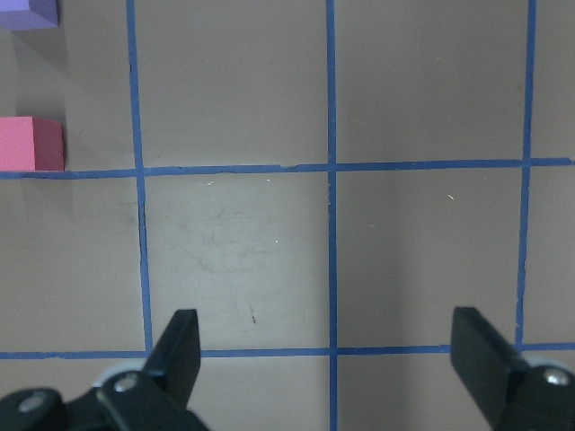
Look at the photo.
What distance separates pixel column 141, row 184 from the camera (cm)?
52.6
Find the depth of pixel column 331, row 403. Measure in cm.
55.6
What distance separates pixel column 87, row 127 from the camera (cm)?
51.9
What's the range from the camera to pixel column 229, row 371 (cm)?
55.2
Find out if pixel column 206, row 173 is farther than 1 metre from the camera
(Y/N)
N.
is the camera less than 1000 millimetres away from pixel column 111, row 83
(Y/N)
Y.
